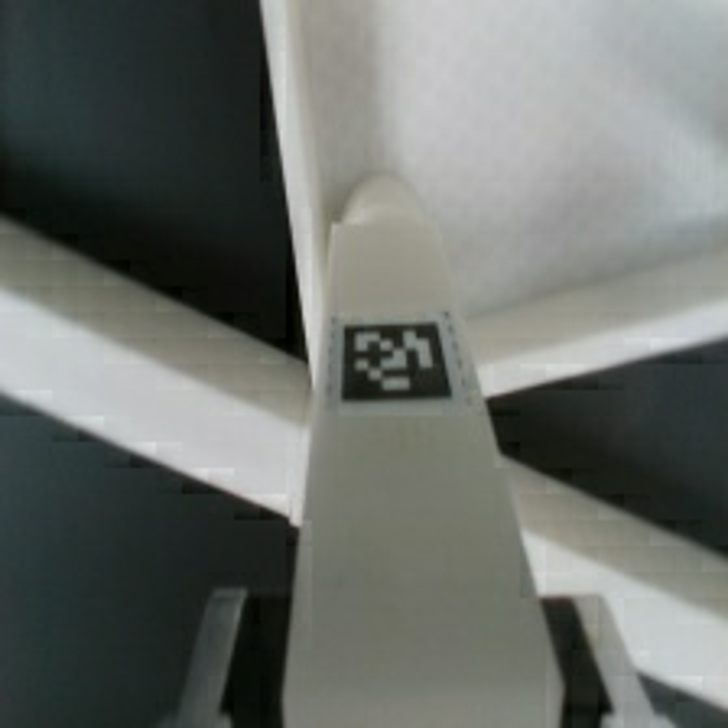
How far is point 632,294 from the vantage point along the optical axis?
18.3 cm

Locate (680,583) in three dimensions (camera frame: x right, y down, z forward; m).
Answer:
(0.114, 0.046, 0.188)

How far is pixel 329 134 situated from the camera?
0.179m

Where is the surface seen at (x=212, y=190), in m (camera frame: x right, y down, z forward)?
(-0.057, -0.034, 0.186)

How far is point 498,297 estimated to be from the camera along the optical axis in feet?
0.628

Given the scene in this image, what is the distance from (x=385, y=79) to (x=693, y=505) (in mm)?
159

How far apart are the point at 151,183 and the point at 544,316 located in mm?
145

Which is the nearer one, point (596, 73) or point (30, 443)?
point (596, 73)

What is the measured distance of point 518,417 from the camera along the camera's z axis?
204 mm

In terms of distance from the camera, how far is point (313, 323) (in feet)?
0.580

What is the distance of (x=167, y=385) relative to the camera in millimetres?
172

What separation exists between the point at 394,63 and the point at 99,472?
151 mm

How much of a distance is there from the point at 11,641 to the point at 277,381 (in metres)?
0.152

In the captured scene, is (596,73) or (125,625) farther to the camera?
(125,625)

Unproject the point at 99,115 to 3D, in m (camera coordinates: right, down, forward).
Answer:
(-0.095, -0.048, 0.181)

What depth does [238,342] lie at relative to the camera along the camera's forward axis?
0.624ft

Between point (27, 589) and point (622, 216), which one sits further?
point (27, 589)

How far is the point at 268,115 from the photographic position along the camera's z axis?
0.591 ft

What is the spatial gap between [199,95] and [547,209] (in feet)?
0.409

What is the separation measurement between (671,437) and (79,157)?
0.232 meters

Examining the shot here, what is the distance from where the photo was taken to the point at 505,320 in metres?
0.189
